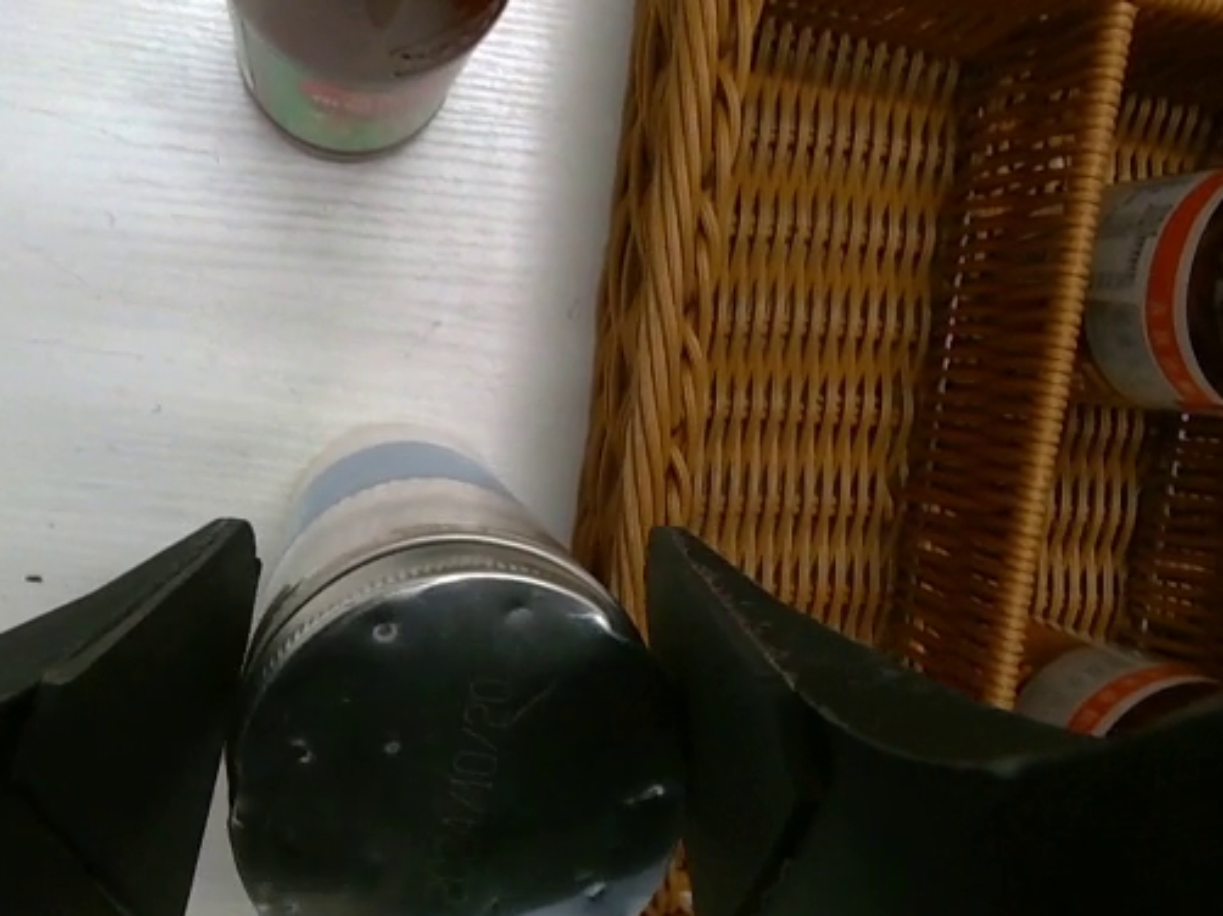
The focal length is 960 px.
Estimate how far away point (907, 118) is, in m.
0.269
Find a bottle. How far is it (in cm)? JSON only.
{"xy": [1182, 295], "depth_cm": 21.4}
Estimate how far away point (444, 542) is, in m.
0.120
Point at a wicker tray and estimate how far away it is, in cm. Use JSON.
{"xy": [905, 57], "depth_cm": 26.5}
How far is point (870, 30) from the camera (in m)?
0.254
